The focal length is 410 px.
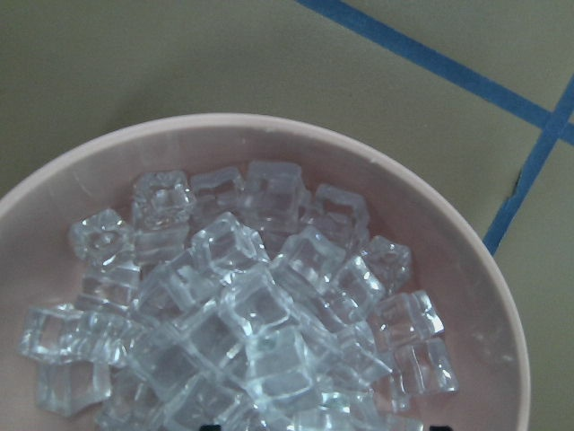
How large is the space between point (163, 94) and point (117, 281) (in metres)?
0.097

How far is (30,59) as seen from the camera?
206 mm

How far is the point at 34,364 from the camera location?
0.174 metres

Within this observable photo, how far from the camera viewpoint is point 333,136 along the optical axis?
4.77 inches

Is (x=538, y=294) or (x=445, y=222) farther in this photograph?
(x=538, y=294)

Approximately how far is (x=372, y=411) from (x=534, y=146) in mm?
162

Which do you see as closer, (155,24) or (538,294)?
(155,24)

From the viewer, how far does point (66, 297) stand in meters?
0.176

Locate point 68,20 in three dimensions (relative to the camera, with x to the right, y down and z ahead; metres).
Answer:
(-0.109, -0.096, 0.204)

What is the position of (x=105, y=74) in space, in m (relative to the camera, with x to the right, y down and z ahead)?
(-0.092, -0.071, 0.209)

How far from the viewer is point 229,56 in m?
0.210

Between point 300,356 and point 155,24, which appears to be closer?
point 300,356

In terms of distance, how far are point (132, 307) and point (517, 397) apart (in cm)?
15.1

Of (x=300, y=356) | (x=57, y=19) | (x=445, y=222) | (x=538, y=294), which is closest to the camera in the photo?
(x=445, y=222)

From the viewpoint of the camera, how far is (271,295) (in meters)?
0.166

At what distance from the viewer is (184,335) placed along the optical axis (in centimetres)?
16.8

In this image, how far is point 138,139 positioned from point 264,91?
0.106m

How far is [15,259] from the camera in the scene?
0.473ft

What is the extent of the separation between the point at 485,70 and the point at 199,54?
0.148 meters

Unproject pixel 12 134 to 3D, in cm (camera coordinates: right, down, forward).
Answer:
(-14.1, -4.1, 21.1)

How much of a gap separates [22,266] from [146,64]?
114 millimetres

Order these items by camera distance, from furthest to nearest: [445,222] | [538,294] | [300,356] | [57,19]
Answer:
[538,294]
[57,19]
[300,356]
[445,222]

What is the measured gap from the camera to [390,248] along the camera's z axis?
18.1cm
